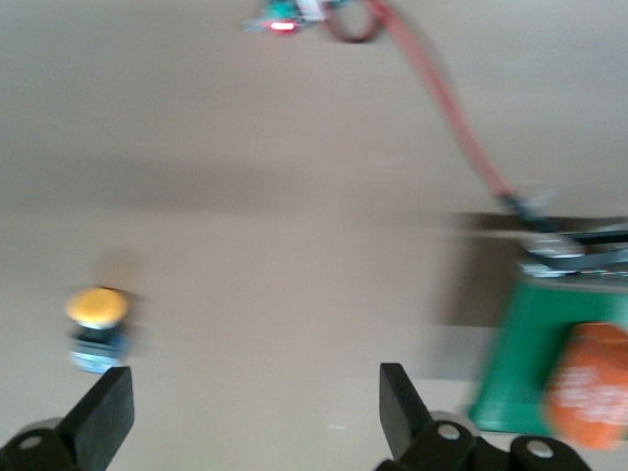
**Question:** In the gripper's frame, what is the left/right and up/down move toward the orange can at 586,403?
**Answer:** It's 23.0 centimetres to the right and 8.6 centimetres down in the gripper's frame.

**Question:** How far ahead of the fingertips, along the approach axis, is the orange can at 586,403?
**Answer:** Something like 13.3 centimetres.

